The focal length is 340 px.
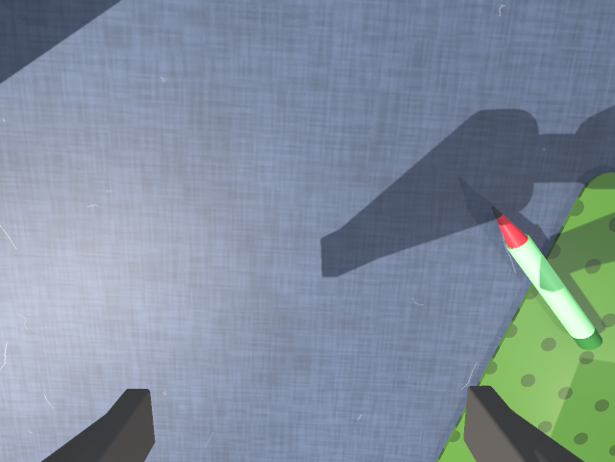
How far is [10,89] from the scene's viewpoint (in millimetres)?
146

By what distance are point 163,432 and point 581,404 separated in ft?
0.723

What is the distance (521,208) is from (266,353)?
0.140m

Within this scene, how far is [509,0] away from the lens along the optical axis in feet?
0.458

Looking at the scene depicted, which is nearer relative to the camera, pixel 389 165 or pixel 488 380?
pixel 389 165

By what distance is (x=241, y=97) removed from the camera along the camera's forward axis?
5.79 inches

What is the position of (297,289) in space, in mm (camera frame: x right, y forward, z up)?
(-5, 166, -28)

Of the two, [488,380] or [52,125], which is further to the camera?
[488,380]

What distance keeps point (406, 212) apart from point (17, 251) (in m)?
0.183

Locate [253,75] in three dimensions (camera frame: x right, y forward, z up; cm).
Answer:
(-2.3, 14.5, 6.6)

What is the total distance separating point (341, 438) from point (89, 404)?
5.27 inches

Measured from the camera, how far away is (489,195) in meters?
0.157

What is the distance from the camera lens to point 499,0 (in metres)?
0.140

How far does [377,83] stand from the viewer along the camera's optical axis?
0.146 meters

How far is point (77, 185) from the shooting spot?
0.155 m

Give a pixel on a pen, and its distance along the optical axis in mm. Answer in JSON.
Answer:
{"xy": [549, 284], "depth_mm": 153}

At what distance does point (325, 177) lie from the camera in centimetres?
15.5
